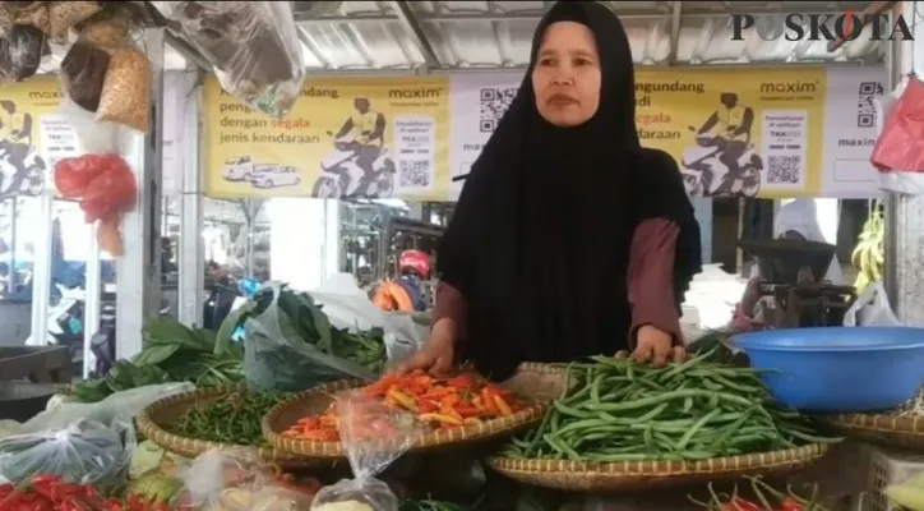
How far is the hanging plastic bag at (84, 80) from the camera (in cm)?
218.9
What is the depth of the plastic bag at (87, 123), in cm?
348.5
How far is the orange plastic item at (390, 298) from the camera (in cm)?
640.6
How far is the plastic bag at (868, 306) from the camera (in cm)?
399.2
